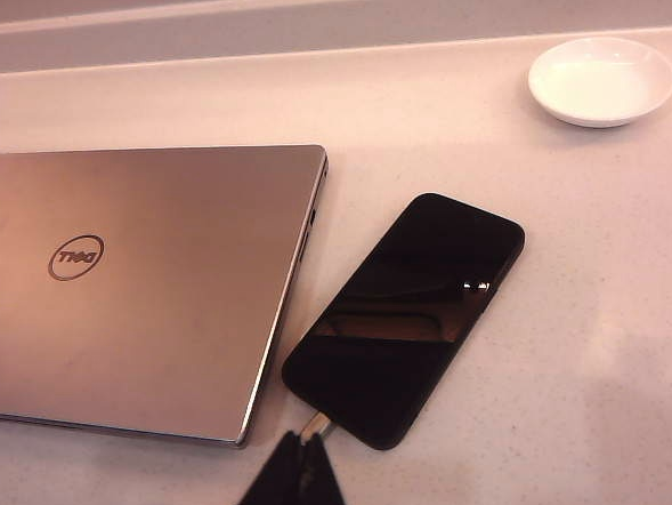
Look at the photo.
Point to a flat black phone.
=> x=405, y=317
Where in the image can you see a white dish?
=> x=600, y=79
If you measured from the camera, would the closed silver laptop at pixel x=142, y=290 or point x=568, y=18 be closer?
=> Looking at the closed silver laptop at pixel x=142, y=290 and point x=568, y=18, what sits nearer the lens is the closed silver laptop at pixel x=142, y=290.
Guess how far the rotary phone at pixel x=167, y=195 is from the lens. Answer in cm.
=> This photo doesn't show any rotary phone.
